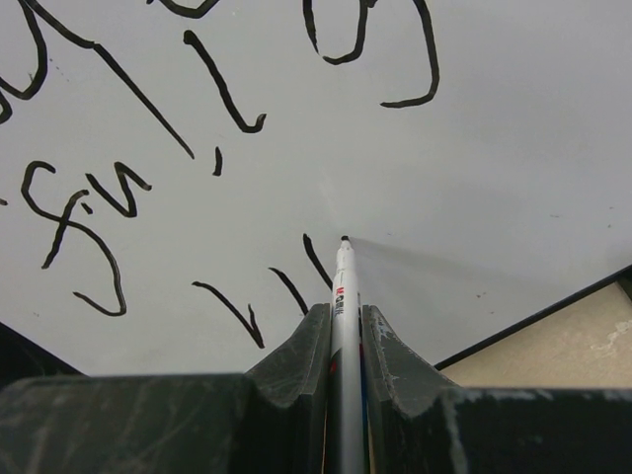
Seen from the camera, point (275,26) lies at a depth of 14.8cm.
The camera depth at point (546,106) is 16.5cm.
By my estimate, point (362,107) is 16.4cm from the camera.
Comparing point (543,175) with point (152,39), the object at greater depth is point (543,175).
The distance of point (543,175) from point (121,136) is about 17.3cm.
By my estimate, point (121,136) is 16.6cm from the camera.
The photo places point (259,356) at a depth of 22.9cm.
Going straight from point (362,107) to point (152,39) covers 7.6cm.
